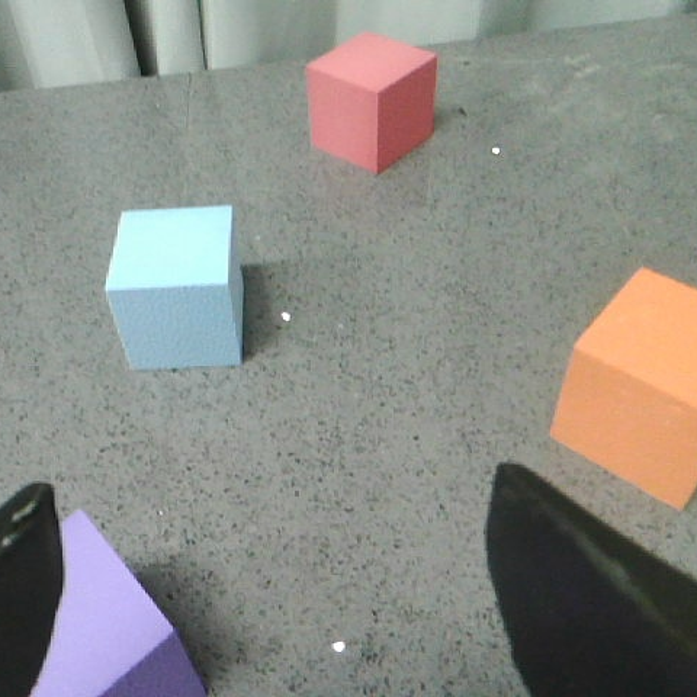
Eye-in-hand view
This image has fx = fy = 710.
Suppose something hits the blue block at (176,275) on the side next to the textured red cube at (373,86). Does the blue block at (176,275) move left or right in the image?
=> left
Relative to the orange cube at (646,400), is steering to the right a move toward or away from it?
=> toward
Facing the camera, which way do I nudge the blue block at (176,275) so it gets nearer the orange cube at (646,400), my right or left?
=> left
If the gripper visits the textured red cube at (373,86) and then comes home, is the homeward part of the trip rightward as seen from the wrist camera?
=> no
